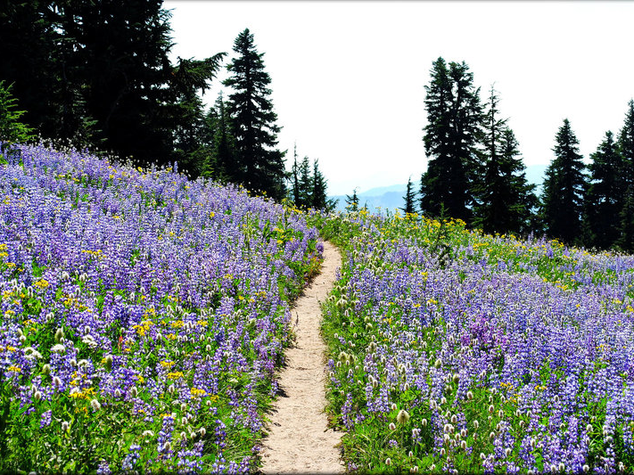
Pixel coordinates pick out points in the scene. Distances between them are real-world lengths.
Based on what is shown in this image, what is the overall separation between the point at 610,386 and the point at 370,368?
3389 millimetres

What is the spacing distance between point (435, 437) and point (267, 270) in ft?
21.3

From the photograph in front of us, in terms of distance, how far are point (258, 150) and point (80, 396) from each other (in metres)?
40.7

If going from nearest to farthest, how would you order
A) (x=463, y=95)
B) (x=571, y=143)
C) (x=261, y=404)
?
(x=261, y=404) < (x=463, y=95) < (x=571, y=143)

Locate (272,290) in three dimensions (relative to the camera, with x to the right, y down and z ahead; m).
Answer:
(-1.02, 1.20, 9.95)

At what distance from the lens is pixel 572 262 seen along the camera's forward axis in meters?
17.1

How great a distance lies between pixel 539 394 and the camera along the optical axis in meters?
5.98

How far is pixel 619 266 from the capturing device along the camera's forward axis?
17.4 metres

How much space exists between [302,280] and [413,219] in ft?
28.5

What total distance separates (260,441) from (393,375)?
83.7 inches

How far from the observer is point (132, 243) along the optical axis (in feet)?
28.2

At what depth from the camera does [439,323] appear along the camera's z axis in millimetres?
8661

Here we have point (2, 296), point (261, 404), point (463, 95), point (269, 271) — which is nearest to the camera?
point (2, 296)

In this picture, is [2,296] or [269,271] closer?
[2,296]

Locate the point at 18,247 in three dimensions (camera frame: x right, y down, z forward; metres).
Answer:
(-4.53, 0.15, 6.52)

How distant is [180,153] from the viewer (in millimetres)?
24275

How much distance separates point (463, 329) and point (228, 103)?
131 feet

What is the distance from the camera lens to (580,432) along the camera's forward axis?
5564 mm

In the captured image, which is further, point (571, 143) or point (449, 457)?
point (571, 143)

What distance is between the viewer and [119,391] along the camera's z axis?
471 cm

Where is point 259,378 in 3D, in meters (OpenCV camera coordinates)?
(-0.96, 2.32, 7.17)

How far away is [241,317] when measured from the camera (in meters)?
8.23

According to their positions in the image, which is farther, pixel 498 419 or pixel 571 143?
pixel 571 143
